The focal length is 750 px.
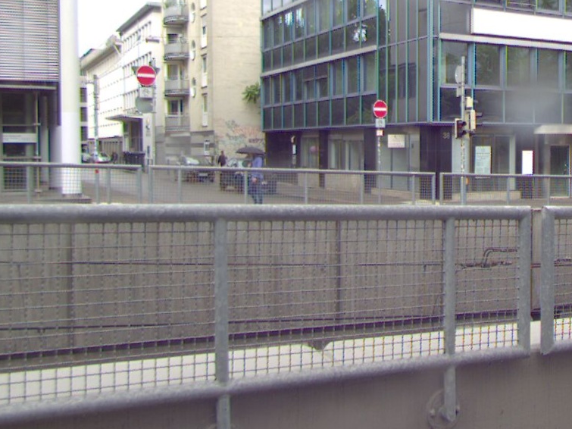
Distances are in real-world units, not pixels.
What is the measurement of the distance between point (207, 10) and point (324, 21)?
21.2m

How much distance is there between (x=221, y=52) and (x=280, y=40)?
572 inches

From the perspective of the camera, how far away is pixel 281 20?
3998 centimetres

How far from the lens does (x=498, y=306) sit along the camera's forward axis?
1338 centimetres

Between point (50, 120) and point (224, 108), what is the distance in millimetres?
29252

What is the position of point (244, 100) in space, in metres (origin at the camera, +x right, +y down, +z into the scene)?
(-2.92, -7.95, 54.68)

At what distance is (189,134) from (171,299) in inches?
1966

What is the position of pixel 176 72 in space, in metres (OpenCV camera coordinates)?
(-8.65, -11.07, 61.60)

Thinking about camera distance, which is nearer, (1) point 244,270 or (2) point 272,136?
(1) point 244,270

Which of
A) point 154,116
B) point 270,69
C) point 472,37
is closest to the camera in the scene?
point 472,37

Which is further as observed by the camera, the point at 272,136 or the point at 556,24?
the point at 272,136

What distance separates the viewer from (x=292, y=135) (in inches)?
1559

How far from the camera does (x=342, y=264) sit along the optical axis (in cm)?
1197

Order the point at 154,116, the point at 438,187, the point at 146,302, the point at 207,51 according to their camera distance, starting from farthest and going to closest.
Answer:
the point at 154,116, the point at 207,51, the point at 438,187, the point at 146,302

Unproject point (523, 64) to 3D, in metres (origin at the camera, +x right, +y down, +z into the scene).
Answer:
(9.54, -5.78, 28.87)

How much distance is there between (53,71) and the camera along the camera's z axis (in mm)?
21691

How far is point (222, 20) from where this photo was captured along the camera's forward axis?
53634 millimetres

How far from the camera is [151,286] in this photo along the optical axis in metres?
10.9

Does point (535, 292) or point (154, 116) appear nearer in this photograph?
point (535, 292)

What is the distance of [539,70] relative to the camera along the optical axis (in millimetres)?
35378

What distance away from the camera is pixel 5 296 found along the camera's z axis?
10164 millimetres

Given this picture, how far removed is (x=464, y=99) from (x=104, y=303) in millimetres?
15251

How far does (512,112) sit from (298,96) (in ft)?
41.0
